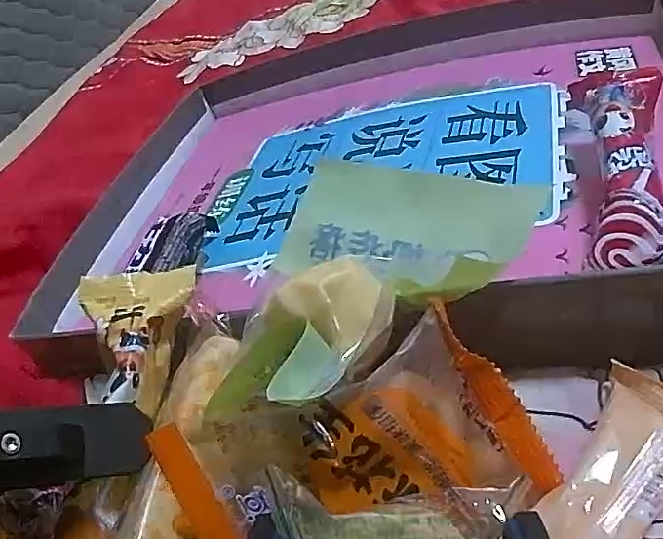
In this image, is the surface at [458, 523] over 5 in away from the camera?
no
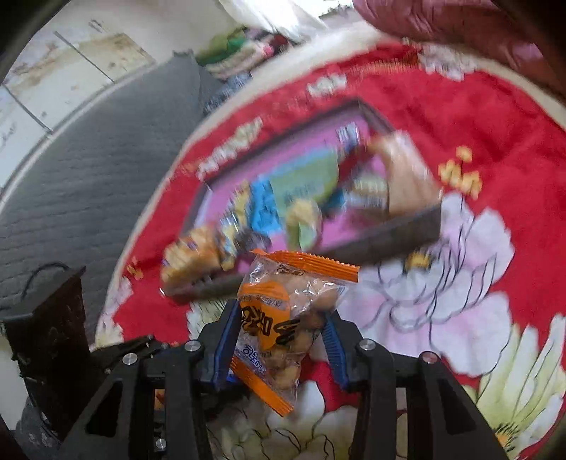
In this image, is the surface at [247, 160] over 30 in away from the camera?
no
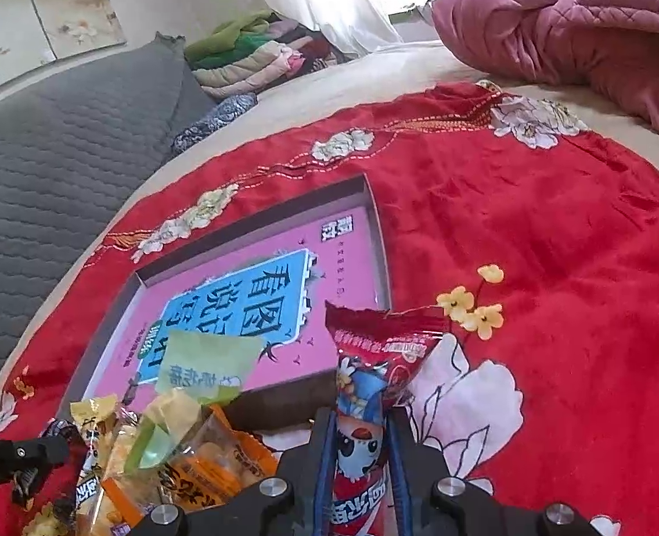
In this image, is the surface at [631, 513] over 1 in away from the camera?
yes
